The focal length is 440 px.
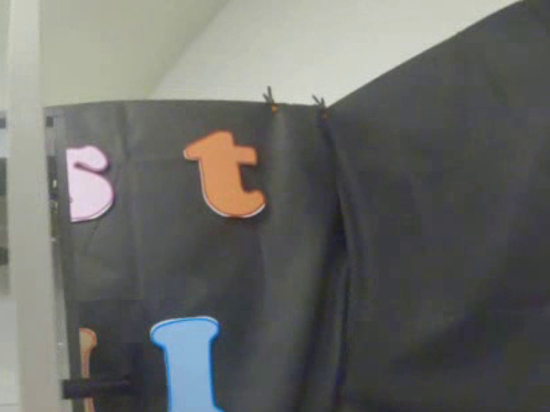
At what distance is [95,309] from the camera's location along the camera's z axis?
2.954 feet

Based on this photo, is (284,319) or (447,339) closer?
(447,339)

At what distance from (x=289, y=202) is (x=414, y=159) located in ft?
1.129

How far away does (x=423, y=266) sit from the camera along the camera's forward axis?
2.939 feet

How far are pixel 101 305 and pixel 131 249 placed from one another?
0.169 meters

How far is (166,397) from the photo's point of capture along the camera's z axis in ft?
2.864

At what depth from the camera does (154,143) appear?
3.634ft

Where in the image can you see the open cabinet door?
[26,230]

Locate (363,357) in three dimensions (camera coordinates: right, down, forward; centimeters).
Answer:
(22.4, 37.3, 95.7)

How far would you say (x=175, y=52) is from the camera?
257.4cm

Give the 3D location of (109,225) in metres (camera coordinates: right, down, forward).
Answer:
(-0.388, 0.047, 0.986)

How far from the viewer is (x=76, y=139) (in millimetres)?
1052

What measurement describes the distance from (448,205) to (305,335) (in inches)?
18.57

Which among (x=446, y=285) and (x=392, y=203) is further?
(x=392, y=203)

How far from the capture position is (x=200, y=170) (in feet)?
3.601

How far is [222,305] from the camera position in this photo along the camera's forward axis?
984mm

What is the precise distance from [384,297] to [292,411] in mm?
370
